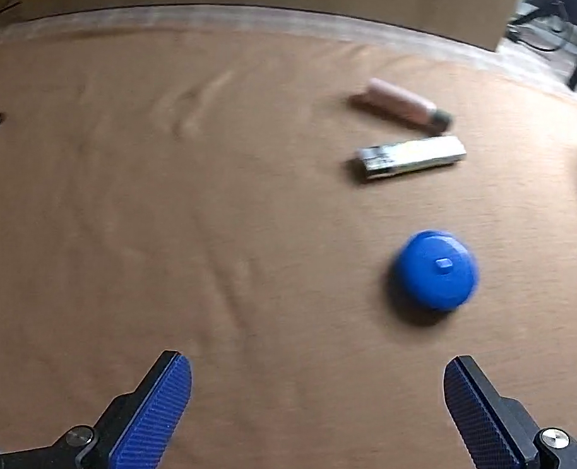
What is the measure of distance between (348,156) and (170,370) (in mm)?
199

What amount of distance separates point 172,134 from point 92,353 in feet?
0.504

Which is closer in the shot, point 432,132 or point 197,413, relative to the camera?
point 197,413

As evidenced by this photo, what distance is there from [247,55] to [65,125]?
6.31 inches

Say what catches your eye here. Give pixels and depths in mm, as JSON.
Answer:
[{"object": "round blue plastic disc", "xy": [434, 269], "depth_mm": 212}, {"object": "brown cloth", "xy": [139, 225], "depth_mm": 223}]

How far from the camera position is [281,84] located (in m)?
0.291

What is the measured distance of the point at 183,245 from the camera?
0.220 m

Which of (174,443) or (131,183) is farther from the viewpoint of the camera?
(131,183)

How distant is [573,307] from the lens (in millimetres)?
224

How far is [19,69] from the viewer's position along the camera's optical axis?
11.28 inches

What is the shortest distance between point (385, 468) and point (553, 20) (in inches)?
23.71

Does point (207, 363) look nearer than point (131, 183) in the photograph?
Yes

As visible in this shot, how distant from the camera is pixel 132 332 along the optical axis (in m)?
0.193

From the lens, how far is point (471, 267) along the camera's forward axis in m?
0.216

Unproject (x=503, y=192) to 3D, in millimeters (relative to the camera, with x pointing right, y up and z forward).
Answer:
(164, 34, 264)

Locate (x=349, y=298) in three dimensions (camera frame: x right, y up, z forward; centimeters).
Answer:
(3.4, -3.6, 21.4)

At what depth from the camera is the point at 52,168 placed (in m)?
0.237

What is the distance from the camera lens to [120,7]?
344mm
